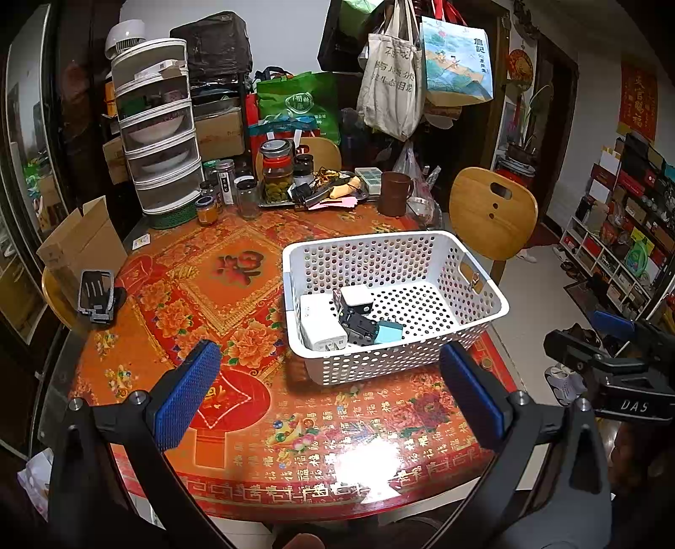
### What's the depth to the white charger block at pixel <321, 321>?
about 387 millimeters

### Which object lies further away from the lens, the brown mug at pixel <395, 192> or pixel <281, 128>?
pixel <281, 128>

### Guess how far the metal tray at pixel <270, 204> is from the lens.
about 781 millimeters

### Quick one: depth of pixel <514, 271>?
about 1721 millimeters

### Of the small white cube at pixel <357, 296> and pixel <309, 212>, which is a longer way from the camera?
pixel <309, 212>

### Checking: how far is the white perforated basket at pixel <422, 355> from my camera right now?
about 325 millimeters

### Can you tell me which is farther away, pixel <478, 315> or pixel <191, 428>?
pixel <478, 315>

